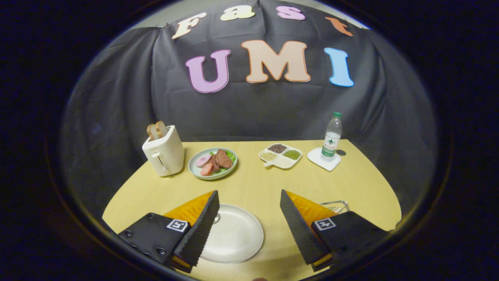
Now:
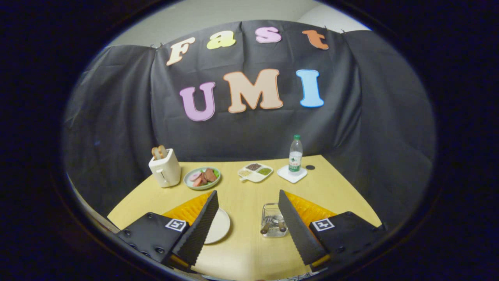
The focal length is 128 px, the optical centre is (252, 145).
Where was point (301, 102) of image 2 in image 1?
[331, 79]
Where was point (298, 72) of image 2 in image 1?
[326, 50]
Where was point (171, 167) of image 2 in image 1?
[172, 150]
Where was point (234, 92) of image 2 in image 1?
[254, 60]
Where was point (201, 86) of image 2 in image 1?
[212, 55]
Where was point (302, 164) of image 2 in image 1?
[336, 149]
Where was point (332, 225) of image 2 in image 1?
on the gripper
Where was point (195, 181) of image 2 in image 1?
[204, 167]
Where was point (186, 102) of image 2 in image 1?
[193, 73]
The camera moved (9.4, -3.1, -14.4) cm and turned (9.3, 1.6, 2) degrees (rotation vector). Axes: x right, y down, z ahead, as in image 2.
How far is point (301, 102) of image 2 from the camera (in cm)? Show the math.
In image 1: (331, 79)
Lens distortion: too large to triangulate
Estimated depth ~ 75.1 cm
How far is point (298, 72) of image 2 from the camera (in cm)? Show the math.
In image 1: (326, 50)
Lens distortion: too large to triangulate
Estimated depth ~ 67.9 cm
